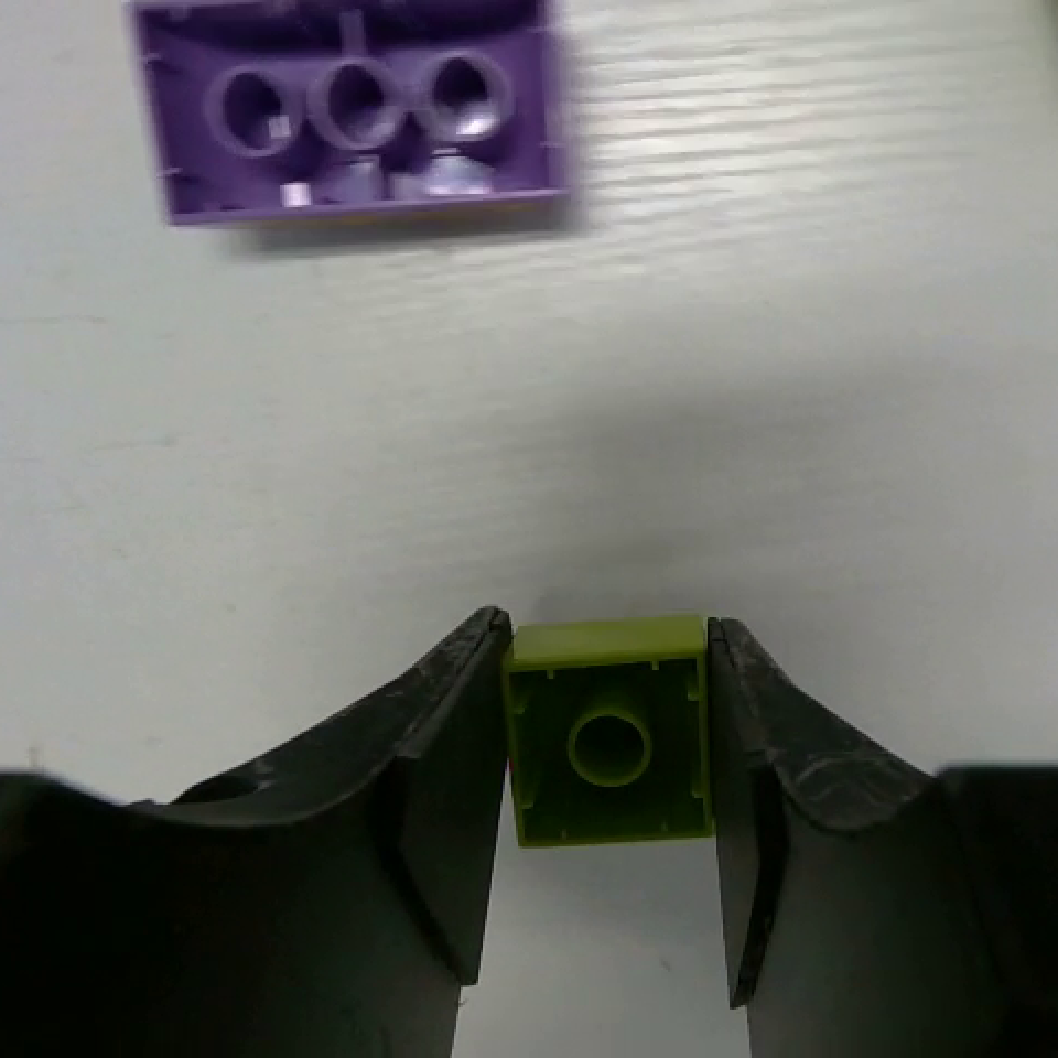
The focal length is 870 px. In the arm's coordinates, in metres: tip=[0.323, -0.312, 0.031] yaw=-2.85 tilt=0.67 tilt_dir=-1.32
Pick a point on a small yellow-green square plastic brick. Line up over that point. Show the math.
Small yellow-green square plastic brick: pixel (602, 695)
Going straight down, the gripper lands at: (611, 634)
Offset right in the image ≈ -0.001 m
Offset up in the image ≈ -0.003 m
Image right, in the arm's axes = (cos(yaw), sin(yaw)) = (cos(-2.85), sin(-2.85)) = (-0.958, -0.287)
Image up, in the arm's axes = (-sin(yaw), cos(yaw)) = (0.287, -0.958)
Move = offset right × image right + offset up × image up = -0.001 × (-0.958, -0.287) + (-0.003) × (0.287, -0.958) = (0.000, 0.003) m
Goal = tip + move = (0.323, -0.312) + (0.000, 0.003) = (0.323, -0.309) m
Distance to move = √(0.000² + 0.003²) = 0.003 m
Lined up before moving (within 0.02 m)? 0.003 < 0.02, so yes
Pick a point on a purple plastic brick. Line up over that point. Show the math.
Purple plastic brick: pixel (294, 109)
Going straight down, the gripper lands at: (611, 634)
Offset right in the image ≈ -0.046 m
Offset up in the image ≈ 0.084 m
Image right, in the arm's axes = (cos(yaw), sin(yaw)) = (cos(-2.85), sin(-2.85)) = (-0.958, -0.287)
Image up, in the arm's axes = (-sin(yaw), cos(yaw)) = (0.287, -0.958)
Move = offset right × image right + offset up × image up = -0.046 × (-0.958, -0.287) + 0.084 × (0.287, -0.958) = (0.068, -0.067) m
Goal = tip + move = (0.323, -0.312) + (0.068, -0.067) = (0.391, -0.379) m
Distance to move = √(0.068² + (-0.067)²) = 0.095 m
Lined up before moving (within 0.02 m)? 0.095 ≥ 0.02, so no
